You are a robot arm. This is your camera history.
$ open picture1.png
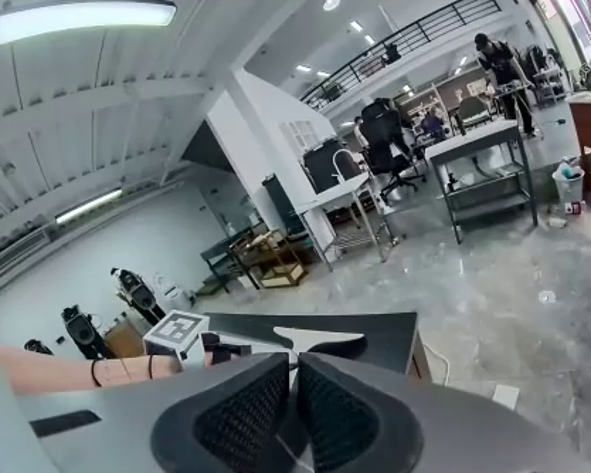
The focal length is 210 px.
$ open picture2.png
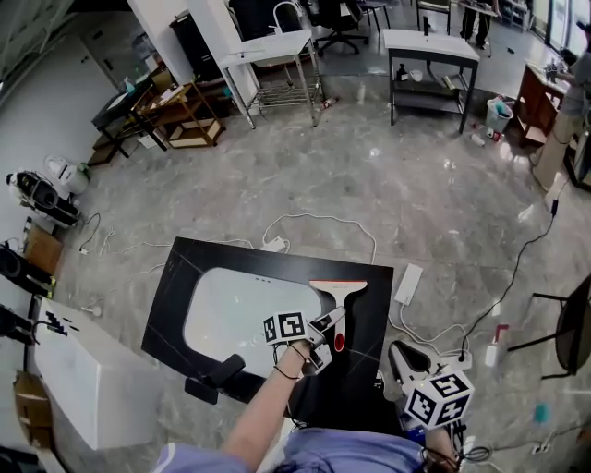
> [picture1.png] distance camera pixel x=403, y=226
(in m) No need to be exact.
2.1 metres
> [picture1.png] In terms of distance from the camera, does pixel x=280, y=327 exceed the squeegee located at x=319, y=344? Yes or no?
Yes
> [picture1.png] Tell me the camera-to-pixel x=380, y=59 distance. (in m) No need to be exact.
5.1 metres
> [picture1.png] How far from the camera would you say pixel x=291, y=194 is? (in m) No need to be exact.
2.5 metres
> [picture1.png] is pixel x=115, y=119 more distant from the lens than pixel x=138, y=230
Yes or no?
No
